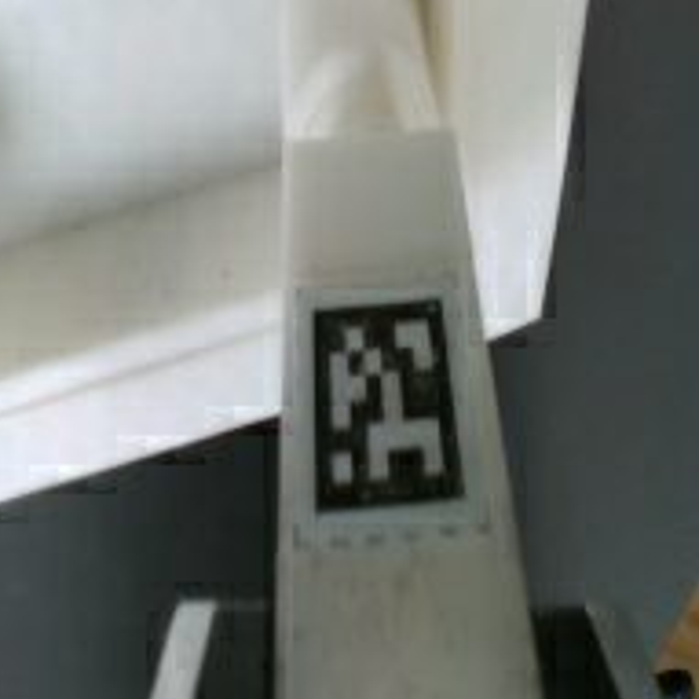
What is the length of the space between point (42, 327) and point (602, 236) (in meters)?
0.171

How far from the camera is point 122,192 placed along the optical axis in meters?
0.155

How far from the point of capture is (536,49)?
119 mm

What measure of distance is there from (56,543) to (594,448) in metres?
0.233

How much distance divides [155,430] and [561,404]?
16.4cm

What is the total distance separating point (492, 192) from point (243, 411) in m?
0.075

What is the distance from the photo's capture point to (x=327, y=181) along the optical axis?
0.289 feet

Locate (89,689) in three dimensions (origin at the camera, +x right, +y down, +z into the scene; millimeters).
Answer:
(-138, 102, 312)

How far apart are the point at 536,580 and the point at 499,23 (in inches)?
9.61

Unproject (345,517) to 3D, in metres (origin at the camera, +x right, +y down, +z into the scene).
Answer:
(0.000, 0.012, 0.071)

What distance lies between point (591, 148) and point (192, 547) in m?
0.185

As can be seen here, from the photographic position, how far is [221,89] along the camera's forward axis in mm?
144

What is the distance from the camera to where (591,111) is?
0.169 m

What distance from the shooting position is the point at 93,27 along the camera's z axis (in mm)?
133

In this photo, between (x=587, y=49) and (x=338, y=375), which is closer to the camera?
(x=338, y=375)

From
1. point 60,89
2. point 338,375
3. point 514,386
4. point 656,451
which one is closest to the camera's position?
point 338,375

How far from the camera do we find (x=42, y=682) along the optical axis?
0.300m

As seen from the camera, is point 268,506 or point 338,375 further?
point 268,506

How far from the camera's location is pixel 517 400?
0.235 meters

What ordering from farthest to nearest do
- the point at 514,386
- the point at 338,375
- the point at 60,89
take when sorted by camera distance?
the point at 514,386, the point at 60,89, the point at 338,375

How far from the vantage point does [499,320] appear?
6.28 inches

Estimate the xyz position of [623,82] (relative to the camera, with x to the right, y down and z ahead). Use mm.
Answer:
(79, -43, 166)

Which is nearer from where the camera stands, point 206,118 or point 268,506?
point 206,118
